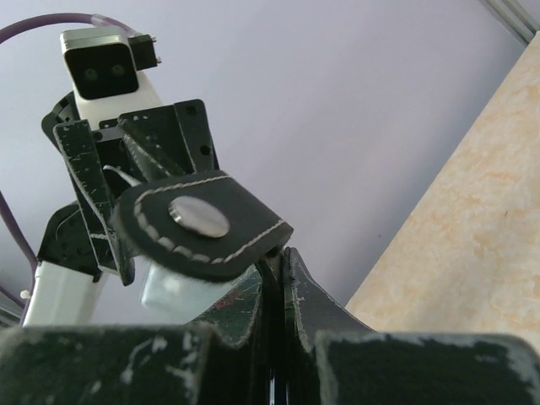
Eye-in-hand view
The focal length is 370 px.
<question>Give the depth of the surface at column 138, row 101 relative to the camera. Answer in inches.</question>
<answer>~11.2 in</answer>
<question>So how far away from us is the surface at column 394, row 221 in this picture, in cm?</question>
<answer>~76.0 cm</answer>
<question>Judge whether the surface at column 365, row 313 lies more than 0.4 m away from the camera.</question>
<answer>Yes</answer>
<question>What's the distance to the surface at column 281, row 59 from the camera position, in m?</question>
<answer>~0.686 m</answer>
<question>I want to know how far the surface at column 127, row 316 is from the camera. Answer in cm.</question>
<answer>~71.3 cm</answer>
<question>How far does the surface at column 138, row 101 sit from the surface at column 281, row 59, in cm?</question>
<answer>~46.1 cm</answer>
